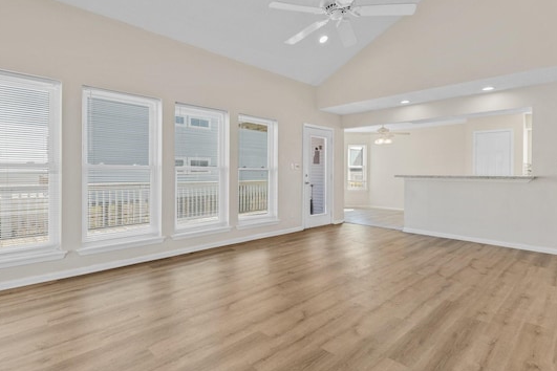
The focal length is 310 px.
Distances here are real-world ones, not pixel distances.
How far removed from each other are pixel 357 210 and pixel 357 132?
101 inches

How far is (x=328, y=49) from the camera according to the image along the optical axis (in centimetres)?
542

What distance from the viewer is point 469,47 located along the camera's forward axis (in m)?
4.62

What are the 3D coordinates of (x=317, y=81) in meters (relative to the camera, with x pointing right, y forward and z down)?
(0.78, 6.29, -2.15)

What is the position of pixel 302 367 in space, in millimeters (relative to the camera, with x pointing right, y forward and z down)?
(145, 2000, 1138)

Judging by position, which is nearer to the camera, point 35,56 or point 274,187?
point 35,56

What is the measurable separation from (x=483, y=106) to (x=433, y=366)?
484 cm

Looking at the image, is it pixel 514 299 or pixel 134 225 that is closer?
pixel 514 299

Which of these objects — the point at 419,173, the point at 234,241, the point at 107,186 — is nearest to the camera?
the point at 107,186

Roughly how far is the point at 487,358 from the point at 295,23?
4.47 m

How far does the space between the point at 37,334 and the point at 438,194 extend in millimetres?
6137

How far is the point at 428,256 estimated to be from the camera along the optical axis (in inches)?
181

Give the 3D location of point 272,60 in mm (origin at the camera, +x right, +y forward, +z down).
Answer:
(-118, 5221, -2170)

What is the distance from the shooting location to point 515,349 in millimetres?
2272

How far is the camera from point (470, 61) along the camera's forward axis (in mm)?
4614

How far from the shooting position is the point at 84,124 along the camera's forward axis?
11.5 ft

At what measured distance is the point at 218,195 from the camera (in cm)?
503

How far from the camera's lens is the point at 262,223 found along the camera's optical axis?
18.4ft

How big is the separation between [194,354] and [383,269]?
2.62 m

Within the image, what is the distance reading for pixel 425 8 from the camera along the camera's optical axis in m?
4.91

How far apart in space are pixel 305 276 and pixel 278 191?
2448 millimetres

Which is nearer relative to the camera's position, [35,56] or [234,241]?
[35,56]

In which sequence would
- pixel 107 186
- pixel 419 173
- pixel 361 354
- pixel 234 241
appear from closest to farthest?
pixel 361 354, pixel 107 186, pixel 234 241, pixel 419 173
